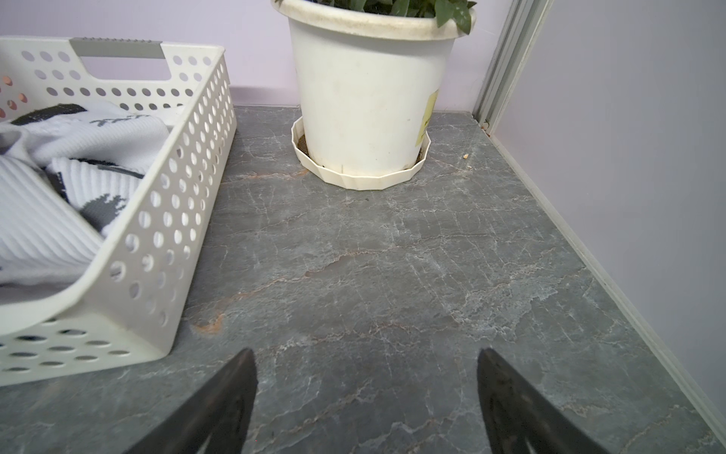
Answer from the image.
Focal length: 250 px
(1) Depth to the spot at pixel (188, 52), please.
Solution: roughly 28 cm
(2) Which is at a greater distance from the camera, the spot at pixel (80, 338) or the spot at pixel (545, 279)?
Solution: the spot at pixel (545, 279)
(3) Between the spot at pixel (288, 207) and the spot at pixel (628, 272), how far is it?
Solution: roughly 31 cm
